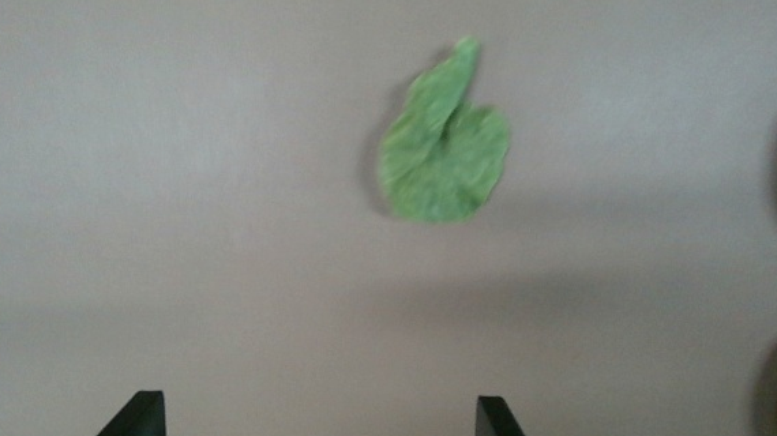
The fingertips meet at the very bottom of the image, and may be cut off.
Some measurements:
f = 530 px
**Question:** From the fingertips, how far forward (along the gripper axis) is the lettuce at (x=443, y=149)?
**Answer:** 27.4 centimeters

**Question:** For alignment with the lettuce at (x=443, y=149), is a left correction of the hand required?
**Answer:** no

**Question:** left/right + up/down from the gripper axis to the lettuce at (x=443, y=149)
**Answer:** right by 8.2 centimeters, then up by 9.8 centimeters

